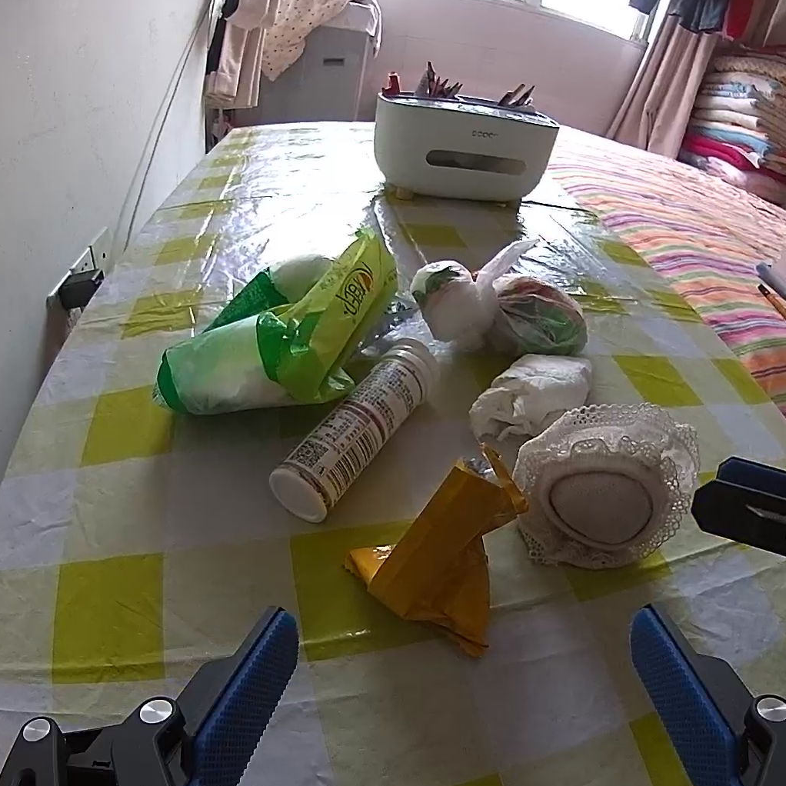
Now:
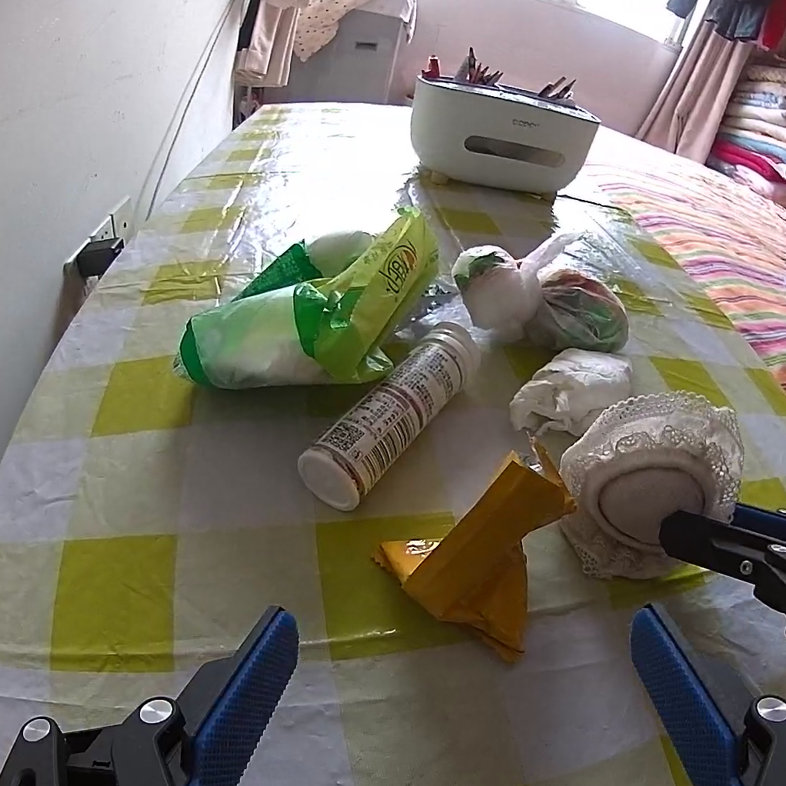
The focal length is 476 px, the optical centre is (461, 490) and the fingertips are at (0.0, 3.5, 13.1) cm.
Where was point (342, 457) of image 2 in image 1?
[308, 472]
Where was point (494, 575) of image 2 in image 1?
[453, 575]
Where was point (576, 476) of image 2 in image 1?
[530, 477]
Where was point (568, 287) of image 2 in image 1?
[524, 295]
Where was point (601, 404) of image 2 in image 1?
[557, 406]
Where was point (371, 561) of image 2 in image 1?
[342, 568]
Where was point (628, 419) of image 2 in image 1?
[584, 425]
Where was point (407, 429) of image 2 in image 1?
[370, 443]
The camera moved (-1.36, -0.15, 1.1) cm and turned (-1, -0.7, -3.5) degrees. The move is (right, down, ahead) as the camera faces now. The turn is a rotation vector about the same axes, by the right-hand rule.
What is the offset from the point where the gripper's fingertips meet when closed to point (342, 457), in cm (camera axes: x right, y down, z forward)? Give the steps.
In image 1: (308, 472)
Lens distortion: too large to triangulate
Estimated depth ≈ 16.7 cm
Right of the camera = (x − centre x) × depth / focal length = (342 − 461) × 16.7 / 476 = -4.2 cm
Down from the camera = (y − centre y) × depth / focal length = (457 − 490) × 16.7 / 476 = -1.2 cm
Offset = (right, down, depth) − fingertips = (-4.2, -1.2, 16.7) − (0.0, 3.5, 13.1) = (-4.2, -4.7, 3.6) cm
If I closed now, would that point be between the fingertips? no
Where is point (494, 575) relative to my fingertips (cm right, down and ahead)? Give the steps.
In image 1: (453, 575)
Lens distortion: small
Without the rotation = (453, 575) rotated by (1, 0.7, 3.5) degrees = (454, 566)
Shift in x = 454 − 494 = -40 px
Pixels from centre = 454 − 461 = -7 px
Depth = (focal length × move right − pixels from centre × move ahead) / shift = (476 × (-1.36) − (-7) × 1.1) / (-40) = (-647.36 − (-7.7)) / (-40) = -639.66 / (-40) = 16.0 cm
Right of the camera = (x − centre x) × depth / focal length = (494 − 461) × 16.0 / 476 = 1.1 cm
Down from the camera = (y − centre y) × depth / focal length = (575 − 490) × 16.0 / 476 = 2.9 cm
Offset = (right, down, depth) − fingertips = (1.1, 2.9, 16.0) − (0.0, 3.5, 13.1) = (1.1, -0.6, 2.9) cm
If I closed now, would that point be between the fingertips? no
